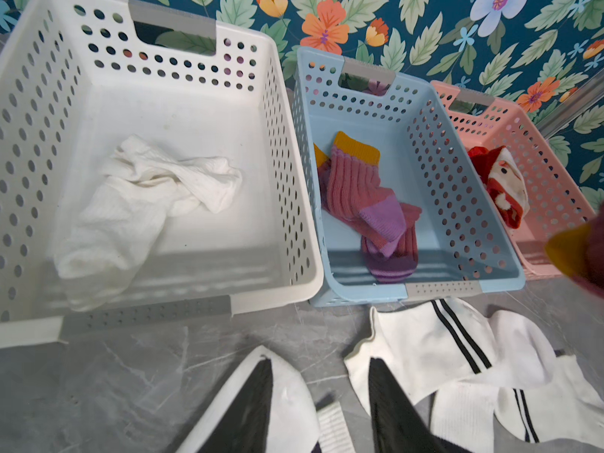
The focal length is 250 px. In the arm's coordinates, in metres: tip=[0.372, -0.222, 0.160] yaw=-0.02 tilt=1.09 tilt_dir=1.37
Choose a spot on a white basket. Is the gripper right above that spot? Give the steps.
White basket: at (66, 98)
Where the gripper would land: (267, 391)
Error right in the image ≈ -0.221 m
Error up in the image ≈ 0.219 m
Image right, in the arm's axes = (cos(yaw), sin(yaw)) = (cos(-0.02), sin(-0.02)) = (1.000, -0.020)
Image up, in the arm's axes = (-sin(yaw), cos(yaw)) = (0.020, 1.000)
Move = error right * image right + error up * image up = -0.221 * (1.000, -0.020) + 0.219 * (0.020, 1.000) = (-0.217, 0.223) m
Goal = tip + move = (0.372, -0.222) + (-0.217, 0.223) = (0.155, 0.001) m
Distance to move = sqrt((-0.217)^2 + 0.223^2) = 0.311 m
Lined up (within 0.02 m)? 0.311 >= 0.02, so no
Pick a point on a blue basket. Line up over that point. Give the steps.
Blue basket: at (401, 121)
Where the gripper would land: (267, 391)
Error right in the image ≈ 0.169 m
Error up in the image ≈ 0.356 m
Image right, in the arm's axes = (cos(yaw), sin(yaw)) = (cos(-0.02), sin(-0.02)) = (1.000, -0.020)
Image up, in the arm's axes = (-sin(yaw), cos(yaw)) = (0.020, 1.000)
Move = error right * image right + error up * image up = 0.169 * (1.000, -0.020) + 0.356 * (0.020, 1.000) = (0.176, 0.353) m
Goal = tip + move = (0.372, -0.222) + (0.176, 0.353) = (0.548, 0.131) m
Distance to move = sqrt(0.176^2 + 0.353^2) = 0.394 m
Lined up to begin with (within 0.02 m)? 0.394 >= 0.02, so no
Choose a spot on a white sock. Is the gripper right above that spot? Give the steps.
White sock: at (557, 411)
Where the gripper would land: (267, 391)
Error right in the image ≈ 0.334 m
Error up in the image ≈ -0.015 m
Image right, in the arm's axes = (cos(yaw), sin(yaw)) = (cos(-0.02), sin(-0.02)) = (1.000, -0.020)
Image up, in the arm's axes = (-sin(yaw), cos(yaw)) = (0.020, 1.000)
Move = error right * image right + error up * image up = 0.334 * (1.000, -0.020) + (-0.015) * (0.020, 1.000) = (0.334, -0.022) m
Goal = tip + move = (0.372, -0.222) + (0.334, -0.022) = (0.706, -0.244) m
Distance to move = sqrt(0.334^2 + (-0.022)^2) = 0.335 m
Lined up (within 0.02 m)? 0.335 >= 0.02, so no
